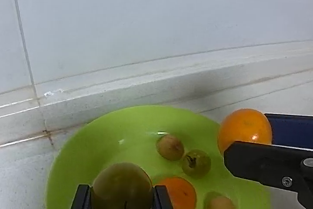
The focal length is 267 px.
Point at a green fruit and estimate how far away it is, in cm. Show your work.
Location: (121, 193)
Opposite edges: (91, 194), (152, 192)
Size in the image = √((152 − 91)² + (194 − 192)²) = 61 px
Actual size ≈ 2.6 cm
Distance from the camera = focal length × actual size / size in the image = 267 × 2.6 / 61 = 11.4 cm
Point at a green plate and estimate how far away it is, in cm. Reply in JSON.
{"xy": [80, 161], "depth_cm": 26.8}
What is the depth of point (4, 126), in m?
0.28
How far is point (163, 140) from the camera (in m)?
0.28
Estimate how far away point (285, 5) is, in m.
0.31
